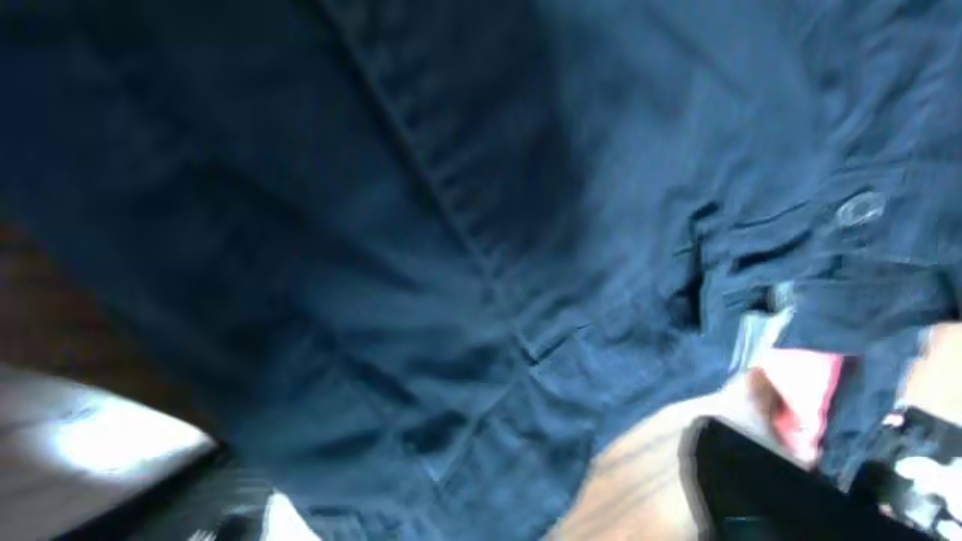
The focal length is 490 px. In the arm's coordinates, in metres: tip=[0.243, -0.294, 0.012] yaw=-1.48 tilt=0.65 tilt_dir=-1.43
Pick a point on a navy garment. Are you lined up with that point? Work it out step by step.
Navy garment: pixel (432, 217)
Going straight down, the gripper lands at: (417, 385)
Offset right in the image ~ 0.007 m
Offset up in the image ~ 0.039 m
Image right, in the arm's axes = (cos(yaw), sin(yaw)) = (cos(-1.48), sin(-1.48)) = (0.091, -0.996)
Image up, in the arm's axes = (-sin(yaw), cos(yaw)) = (0.996, 0.091)
Move = offset right * image right + offset up * image up = 0.007 * (0.091, -0.996) + 0.039 * (0.996, 0.091) = (0.039, -0.003) m
Target = tip + move = (0.243, -0.294) + (0.039, -0.003) = (0.282, -0.297) m
Length of the move = sqrt(0.039**2 + (-0.003)**2) = 0.039 m
Lined up (within 0.02 m)? 0.039 >= 0.02, so no
